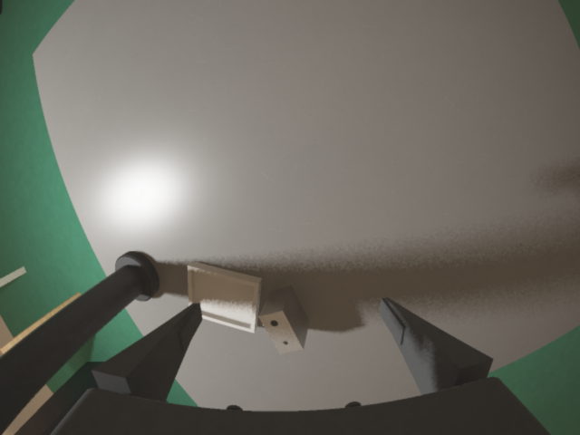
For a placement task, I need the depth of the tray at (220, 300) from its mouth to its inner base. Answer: 1 centimeter
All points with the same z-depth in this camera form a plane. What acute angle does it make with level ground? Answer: 20 degrees
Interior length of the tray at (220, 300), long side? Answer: 10 centimeters
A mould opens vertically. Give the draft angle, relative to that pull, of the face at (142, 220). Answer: 90 degrees
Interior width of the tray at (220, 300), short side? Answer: 8 centimeters
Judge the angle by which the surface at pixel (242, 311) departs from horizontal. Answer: 0 degrees
